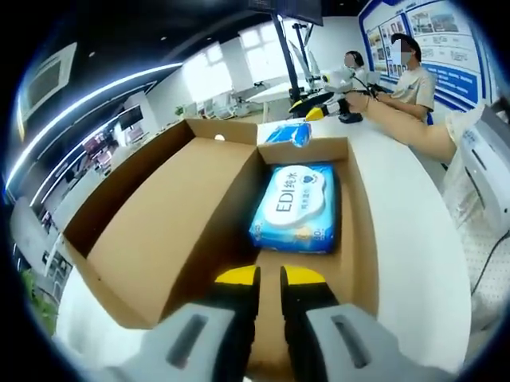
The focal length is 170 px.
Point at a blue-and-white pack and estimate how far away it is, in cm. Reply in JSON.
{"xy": [295, 216], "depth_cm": 18.7}
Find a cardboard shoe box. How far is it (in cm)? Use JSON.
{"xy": [163, 226], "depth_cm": 15.5}
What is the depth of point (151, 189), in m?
0.190
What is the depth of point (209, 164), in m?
0.237
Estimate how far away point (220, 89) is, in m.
3.888
